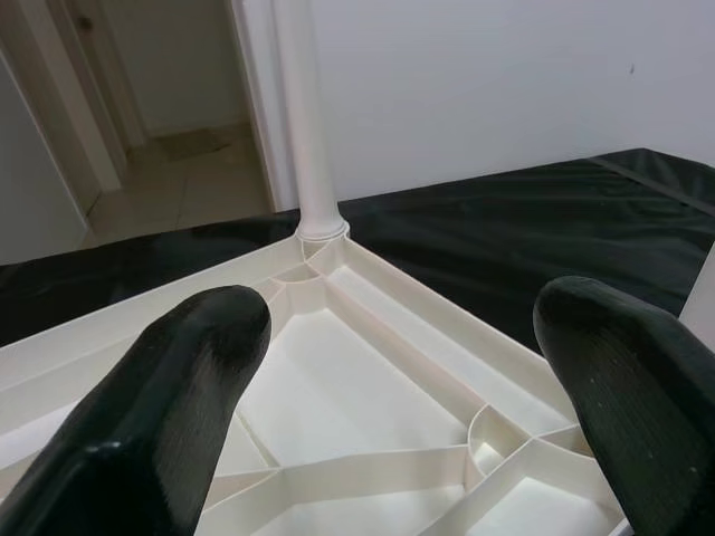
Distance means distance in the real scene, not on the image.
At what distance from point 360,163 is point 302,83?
191 mm

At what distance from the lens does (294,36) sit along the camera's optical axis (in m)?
0.353

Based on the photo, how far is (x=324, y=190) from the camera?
0.413 meters

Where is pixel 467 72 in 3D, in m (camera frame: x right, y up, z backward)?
(0.124, 0.223, -0.533)

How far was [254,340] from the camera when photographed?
0.301 feet

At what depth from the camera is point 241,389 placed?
0.091 meters

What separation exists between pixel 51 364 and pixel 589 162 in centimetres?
63.6

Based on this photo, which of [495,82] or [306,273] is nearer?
[306,273]

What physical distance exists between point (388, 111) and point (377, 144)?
0.132 ft

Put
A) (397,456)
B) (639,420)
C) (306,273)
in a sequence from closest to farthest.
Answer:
(639,420), (397,456), (306,273)

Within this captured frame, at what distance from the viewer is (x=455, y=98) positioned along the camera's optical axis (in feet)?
1.784

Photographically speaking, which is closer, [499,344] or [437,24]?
[499,344]

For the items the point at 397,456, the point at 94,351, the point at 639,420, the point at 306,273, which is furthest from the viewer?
the point at 306,273

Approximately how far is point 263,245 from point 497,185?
29.3 cm

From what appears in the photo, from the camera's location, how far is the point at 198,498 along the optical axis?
7.2 cm

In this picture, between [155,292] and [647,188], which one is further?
[647,188]

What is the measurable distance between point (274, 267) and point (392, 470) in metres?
0.220

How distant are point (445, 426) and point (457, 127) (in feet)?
1.323

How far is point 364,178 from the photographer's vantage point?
1.851 feet

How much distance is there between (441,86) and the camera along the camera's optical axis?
0.534 m

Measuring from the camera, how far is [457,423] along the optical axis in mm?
260

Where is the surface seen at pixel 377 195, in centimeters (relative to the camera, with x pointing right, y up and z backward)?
(2.0, 8.3, -56.4)

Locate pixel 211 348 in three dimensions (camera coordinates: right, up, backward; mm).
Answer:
(-25, -14, -75)
